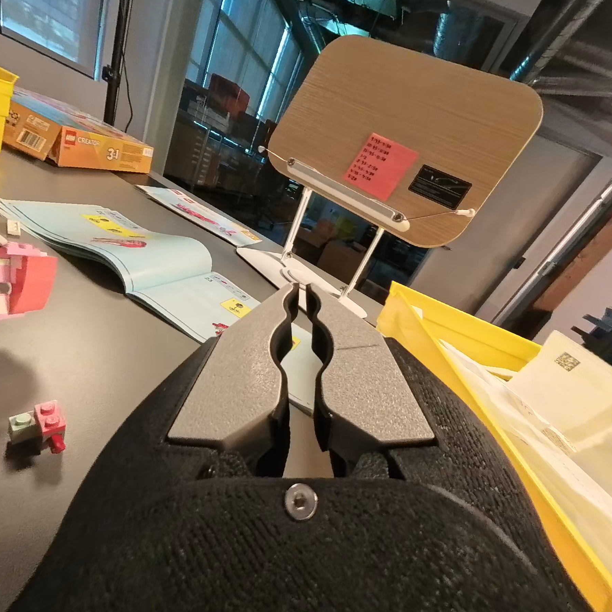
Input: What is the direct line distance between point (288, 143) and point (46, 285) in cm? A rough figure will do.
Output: ~41 cm
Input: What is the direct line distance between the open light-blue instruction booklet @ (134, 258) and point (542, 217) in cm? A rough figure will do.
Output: ~439 cm
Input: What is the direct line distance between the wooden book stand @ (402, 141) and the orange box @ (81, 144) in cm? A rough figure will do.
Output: ~51 cm
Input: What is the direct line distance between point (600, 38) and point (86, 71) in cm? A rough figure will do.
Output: ~445 cm
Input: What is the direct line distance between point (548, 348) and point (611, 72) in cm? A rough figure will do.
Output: ~369 cm
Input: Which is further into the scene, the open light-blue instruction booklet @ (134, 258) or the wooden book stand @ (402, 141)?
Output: I'd go with the wooden book stand.
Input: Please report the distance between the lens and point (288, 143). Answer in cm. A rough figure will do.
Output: The camera is 46 cm from point (288, 143).
